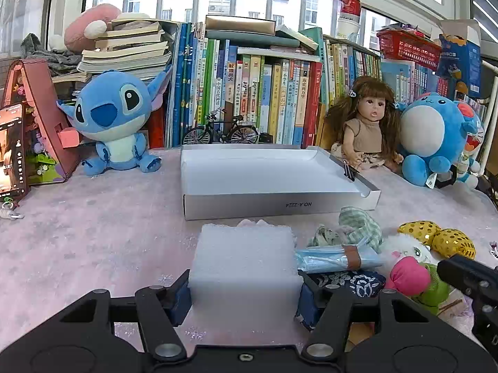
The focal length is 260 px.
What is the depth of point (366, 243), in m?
0.23
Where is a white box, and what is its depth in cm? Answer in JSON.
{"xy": [226, 181], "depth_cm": 42.7}
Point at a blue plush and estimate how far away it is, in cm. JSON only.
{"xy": [115, 104], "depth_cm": 35.2}
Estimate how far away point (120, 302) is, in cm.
8.4
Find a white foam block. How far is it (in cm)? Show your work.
Position in the image: (246, 282)
Opposite edges: (189, 279), (302, 280)
Size in pixels = sqrt((302 - 189)**2 + (280 - 279)**2) = 113 px
Physical size ~ 5.3 cm
Depth = focal length * physical size / size in pixels = 260 * 5.3 / 113 = 12.2 cm
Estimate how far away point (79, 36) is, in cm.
38.1
